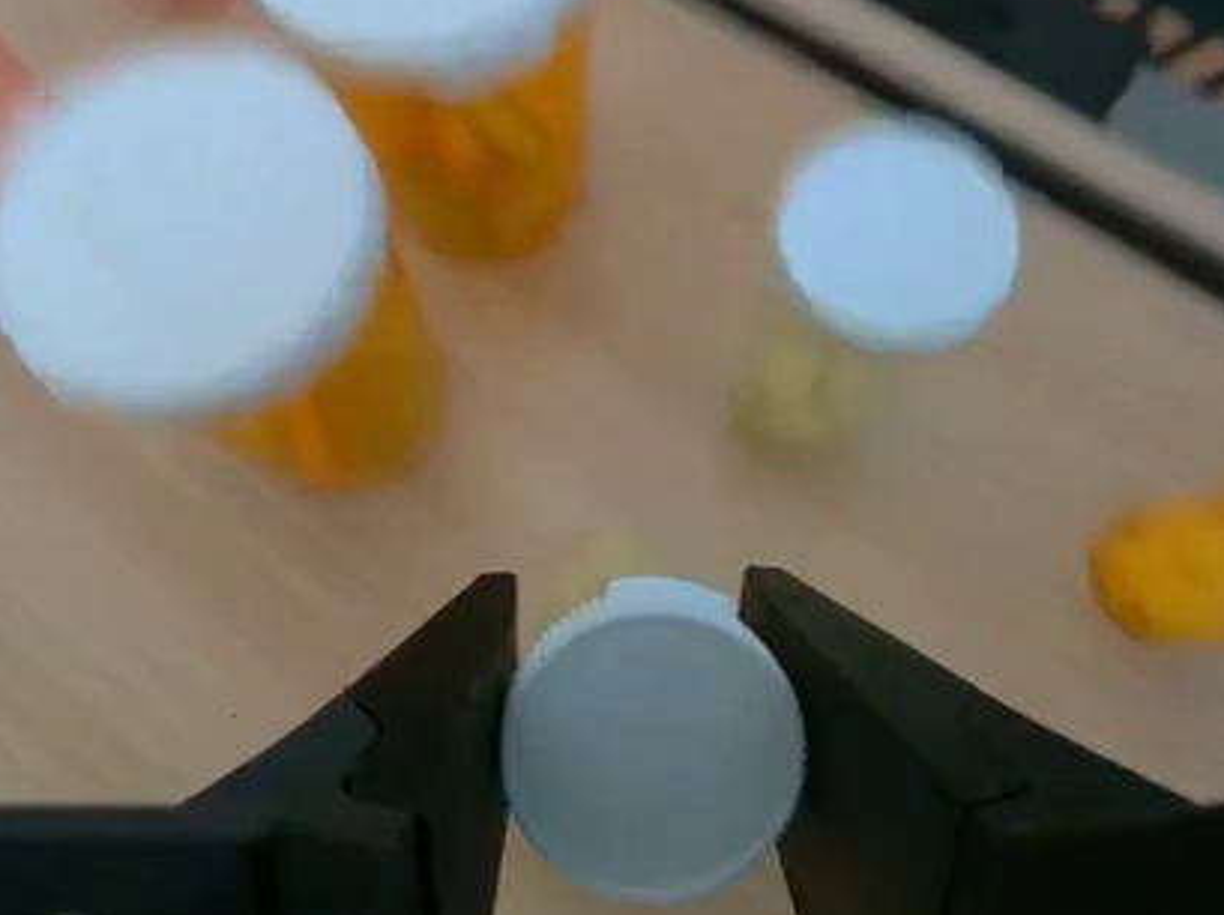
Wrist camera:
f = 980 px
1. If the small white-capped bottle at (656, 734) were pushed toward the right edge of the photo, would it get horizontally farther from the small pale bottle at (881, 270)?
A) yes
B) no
B
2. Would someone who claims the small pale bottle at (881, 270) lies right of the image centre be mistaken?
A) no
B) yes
A
